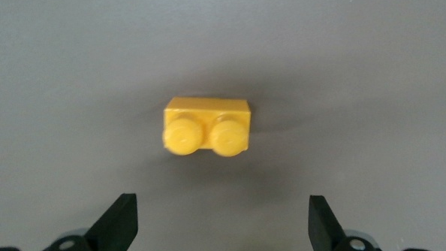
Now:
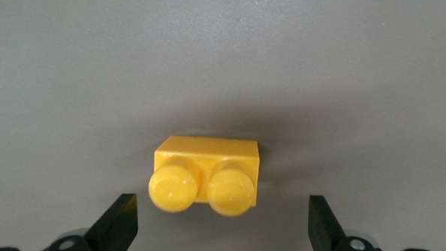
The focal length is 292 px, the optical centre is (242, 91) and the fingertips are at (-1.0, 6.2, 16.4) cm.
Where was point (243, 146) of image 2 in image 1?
[235, 103]
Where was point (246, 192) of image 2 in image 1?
[241, 137]
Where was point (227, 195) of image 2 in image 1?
[225, 140]
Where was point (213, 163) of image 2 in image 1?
[213, 116]
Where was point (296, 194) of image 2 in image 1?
[280, 141]
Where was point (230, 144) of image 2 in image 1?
[224, 102]
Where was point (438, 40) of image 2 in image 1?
[394, 15]
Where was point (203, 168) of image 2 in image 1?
[205, 121]
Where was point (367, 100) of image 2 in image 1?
[336, 65]
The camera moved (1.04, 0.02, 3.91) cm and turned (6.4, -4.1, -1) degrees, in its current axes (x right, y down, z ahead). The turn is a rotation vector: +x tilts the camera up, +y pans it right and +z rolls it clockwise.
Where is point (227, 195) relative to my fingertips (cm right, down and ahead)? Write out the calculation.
In image 1: (225, 140)
Lens distortion: small
With the camera's turn undone = (225, 140) rotated by (-6.4, 4.1, 1) degrees = (245, 174)
Shift in y = 174 - 195 = -21 px
Pixels from centre = 174 - 91 = 83 px
Depth = (focal length · move down - pixels from centre · move ahead) / shift = (292 · 0.02 - 83 · 3.91) / (-21) = (5.84 - 324.53) / (-21) = -318.69 / (-21) = 15.2 cm
Right of the camera = (x - centre x) · depth / focal length = (227 - 242) · 15.2 / 292 = -0.8 cm
Down from the camera = (y - centre y) · depth / focal length = (195 - 91) · 15.2 / 292 = 5.4 cm
From the fingertips = (right, down, depth) - fingertips = (-0.8, 5.4, 15.2) - (-1.0, 6.2, 16.4) = (0.2, -0.8, -1.2) cm
If I closed now, would that point be between the fingertips? yes
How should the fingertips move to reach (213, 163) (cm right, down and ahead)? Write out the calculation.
In image 1: (213, 116)
Lens distortion: small
With the camera's turn undone = (213, 116) rotated by (-6.4, 4.1, 1) degrees = (233, 149)
Shift in x = 233 - 213 = 20 px
Pixels from centre = 233 - 242 = -9 px
Depth = (focal length · move right - pixels from centre · move ahead) / shift = (292 · 1.04 - (-9) · 3.91) / 20 = (303.68 - (-35.19)) / 20 = 338.87 / 20 = 16.9 cm
Right of the camera = (x - centre x) · depth / focal length = (213 - 242) · 16.9 / 292 = -1.7 cm
Down from the camera = (y - centre y) · depth / focal length = (163 - 91) · 16.9 / 292 = 4.2 cm
From the fingertips = (right, down, depth) - fingertips = (-1.7, 4.2, 16.9) - (-1.0, 6.2, 16.4) = (-0.7, -2.0, 0.5) cm
If I closed now, would that point be between the fingertips? no
